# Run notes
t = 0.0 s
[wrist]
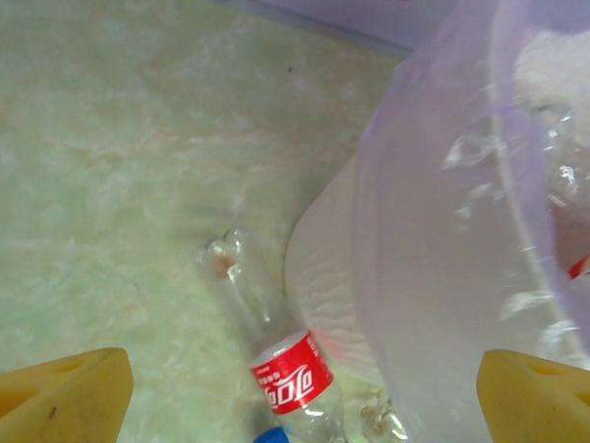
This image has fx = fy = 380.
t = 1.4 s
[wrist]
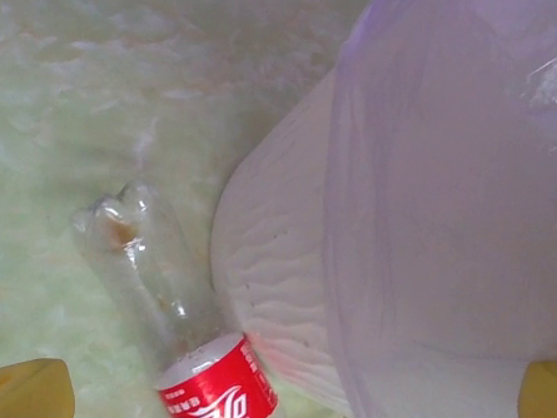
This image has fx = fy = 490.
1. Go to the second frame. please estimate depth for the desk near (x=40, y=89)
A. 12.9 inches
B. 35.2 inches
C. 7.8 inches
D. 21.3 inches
A. 12.9 inches
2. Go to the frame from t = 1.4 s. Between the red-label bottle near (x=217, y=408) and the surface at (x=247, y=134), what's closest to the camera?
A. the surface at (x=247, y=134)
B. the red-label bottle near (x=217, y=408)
B. the red-label bottle near (x=217, y=408)
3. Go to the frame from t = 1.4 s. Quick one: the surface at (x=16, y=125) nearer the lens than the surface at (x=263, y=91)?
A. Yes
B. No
A. Yes
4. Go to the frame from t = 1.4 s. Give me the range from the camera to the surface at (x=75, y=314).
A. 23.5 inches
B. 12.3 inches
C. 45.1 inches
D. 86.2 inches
B. 12.3 inches
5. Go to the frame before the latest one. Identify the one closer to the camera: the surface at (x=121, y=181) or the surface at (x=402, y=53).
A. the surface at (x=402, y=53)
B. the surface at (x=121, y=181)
B. the surface at (x=121, y=181)
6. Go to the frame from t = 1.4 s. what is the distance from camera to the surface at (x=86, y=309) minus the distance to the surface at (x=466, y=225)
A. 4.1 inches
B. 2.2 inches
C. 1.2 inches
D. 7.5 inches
D. 7.5 inches
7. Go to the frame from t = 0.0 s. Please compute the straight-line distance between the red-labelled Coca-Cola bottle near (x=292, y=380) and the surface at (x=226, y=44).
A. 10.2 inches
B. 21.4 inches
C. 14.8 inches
C. 14.8 inches
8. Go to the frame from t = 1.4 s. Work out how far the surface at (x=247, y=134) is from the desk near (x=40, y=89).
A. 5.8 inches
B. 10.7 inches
A. 5.8 inches
